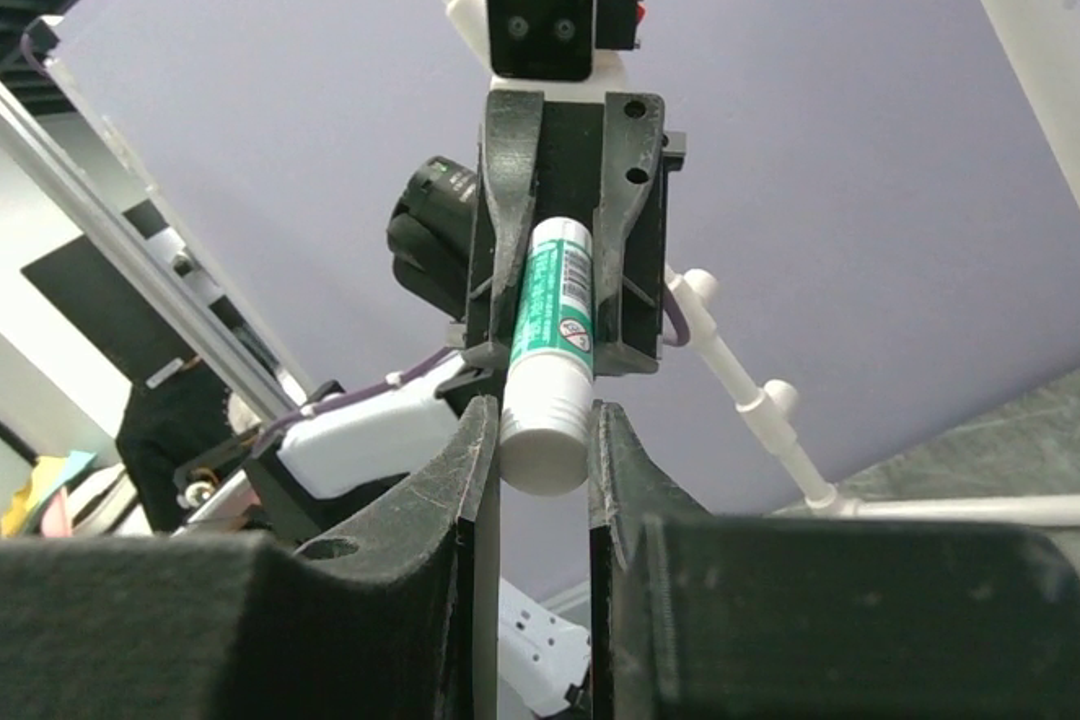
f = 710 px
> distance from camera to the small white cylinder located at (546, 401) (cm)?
14.2 centimeters
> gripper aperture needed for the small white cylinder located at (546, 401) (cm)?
1.8 centimeters
